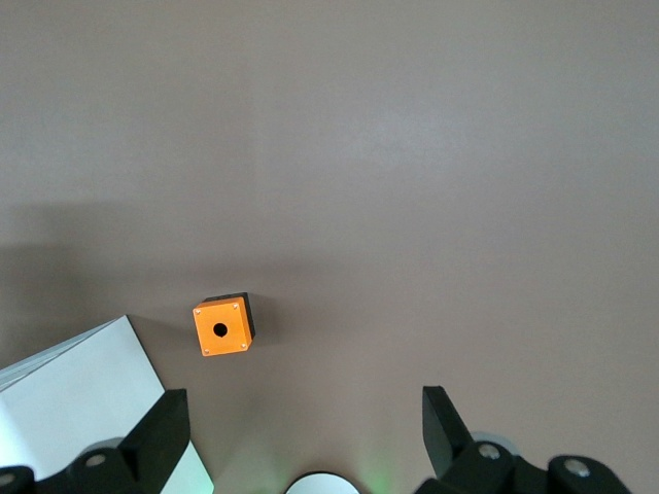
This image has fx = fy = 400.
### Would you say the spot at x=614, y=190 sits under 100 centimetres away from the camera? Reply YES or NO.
YES

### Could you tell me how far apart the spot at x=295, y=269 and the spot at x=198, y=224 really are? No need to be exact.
17 centimetres

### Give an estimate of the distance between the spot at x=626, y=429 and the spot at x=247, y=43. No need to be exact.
89 centimetres

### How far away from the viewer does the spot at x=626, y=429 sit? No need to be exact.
68 centimetres

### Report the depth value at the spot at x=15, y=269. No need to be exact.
65 centimetres

